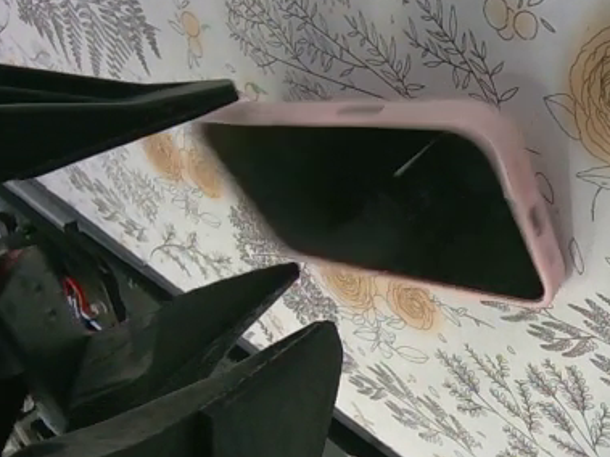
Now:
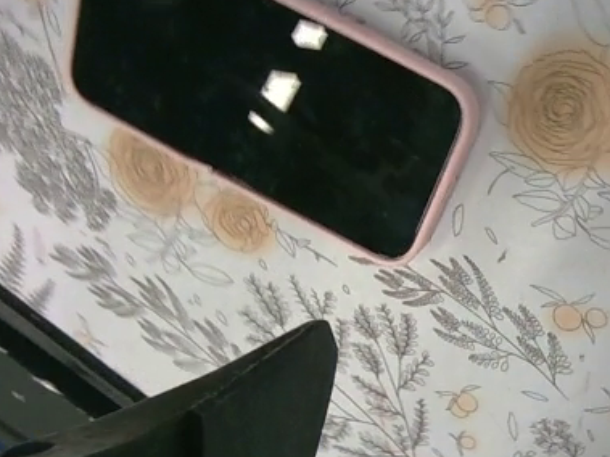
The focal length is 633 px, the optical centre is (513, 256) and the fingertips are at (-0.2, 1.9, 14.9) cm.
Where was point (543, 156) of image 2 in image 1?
out of view
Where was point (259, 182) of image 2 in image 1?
[407, 268]
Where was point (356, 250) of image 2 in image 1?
[501, 309]
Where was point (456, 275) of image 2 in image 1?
[598, 317]
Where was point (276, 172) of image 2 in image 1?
[413, 258]
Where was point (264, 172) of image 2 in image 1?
[407, 260]
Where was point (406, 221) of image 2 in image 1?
[514, 266]
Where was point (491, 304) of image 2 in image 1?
out of view
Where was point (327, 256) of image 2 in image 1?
[484, 320]
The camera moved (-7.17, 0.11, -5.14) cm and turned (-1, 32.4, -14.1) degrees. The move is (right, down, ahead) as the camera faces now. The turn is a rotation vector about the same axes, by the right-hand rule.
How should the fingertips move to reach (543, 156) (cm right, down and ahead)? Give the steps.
In image 1: out of view, so can't triangulate
Depth by eye: about 22.2 cm
Right of the camera = (x - centre x) * depth / focal length = (543 - 513) * 22.2 / 633 = 1.1 cm
Down from the camera = (y - centre y) * depth / focal length = (156 - 256) * 22.2 / 633 = -3.5 cm
From the fingertips = (right, down, depth) - fingertips = (1.1, -3.5, 22.2) - (-0.2, 1.9, 14.9) = (1.3, -5.4, 7.3) cm
If I closed now, would that point be between the fingertips? no
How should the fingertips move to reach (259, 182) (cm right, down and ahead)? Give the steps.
In image 1: (407, 268)
Lens distortion: small
Without the rotation = (407, 268) rotated by (1, -32.4, 14.1) degrees = (-48, 169)
Shift in x = -48 - 259 = -307 px
Pixels from centre = -48 - 513 = -561 px
Depth = (focal length * move right - pixels from centre * move ahead) / shift = (633 * (-7.17) - (-561) * (-5.14)) / (-307) = (-4538.61 - 2883.54) / (-307) = -7422.15 / (-307) = 24.2 cm
Right of the camera = (x - centre x) * depth / focal length = (259 - 513) * 24.2 / 633 = -9.7 cm
Down from the camera = (y - centre y) * depth / focal length = (182 - 256) * 24.2 / 633 = -2.8 cm
From the fingertips = (right, down, depth) - fingertips = (-9.7, -2.8, 24.2) - (-0.2, 1.9, 14.9) = (-9.5, -4.7, 9.3) cm
If I closed now, would that point be between the fingertips? no
